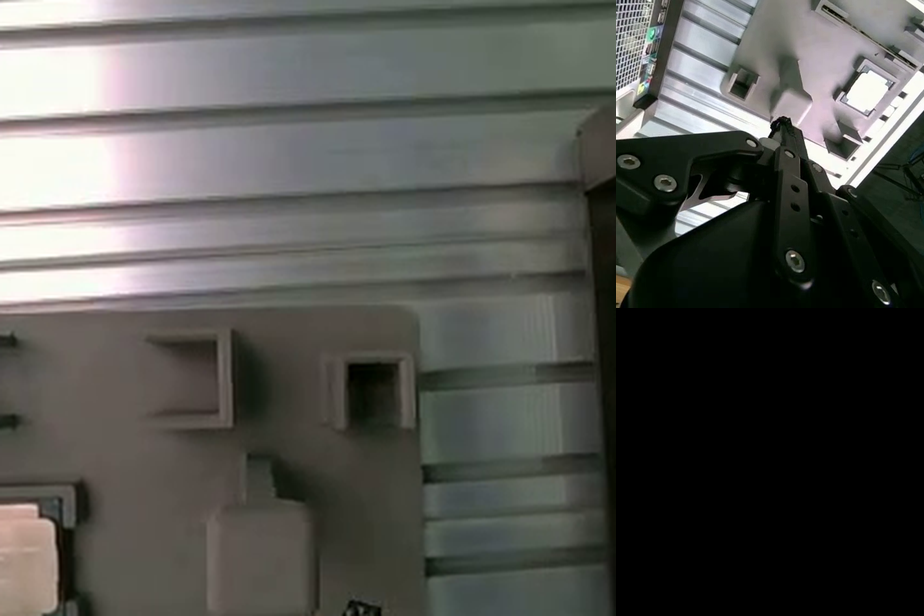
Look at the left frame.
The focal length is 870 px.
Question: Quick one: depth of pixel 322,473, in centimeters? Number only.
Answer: 36

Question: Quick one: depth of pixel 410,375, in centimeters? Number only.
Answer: 33

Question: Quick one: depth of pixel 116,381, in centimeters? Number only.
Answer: 36

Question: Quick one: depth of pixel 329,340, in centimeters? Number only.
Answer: 37

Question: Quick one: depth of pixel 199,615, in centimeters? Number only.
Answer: 36

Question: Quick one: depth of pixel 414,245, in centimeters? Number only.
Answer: 38

